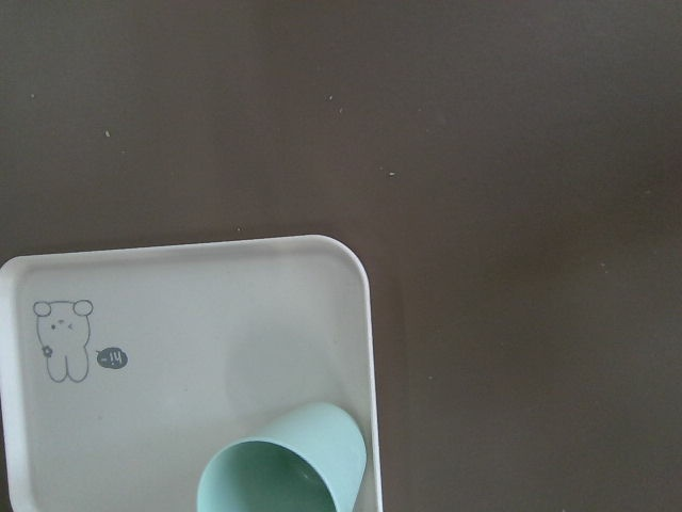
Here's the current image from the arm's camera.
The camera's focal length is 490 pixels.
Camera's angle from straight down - 19°
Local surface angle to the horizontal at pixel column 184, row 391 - 0°
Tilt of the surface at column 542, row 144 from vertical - 90°
